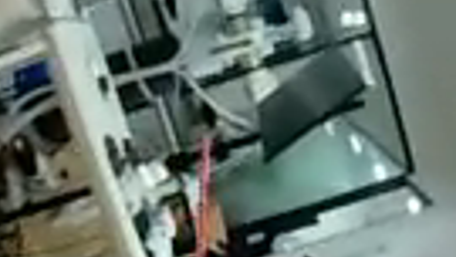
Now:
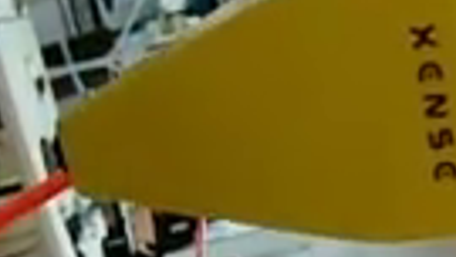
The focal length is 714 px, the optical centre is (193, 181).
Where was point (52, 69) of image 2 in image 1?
[116, 74]
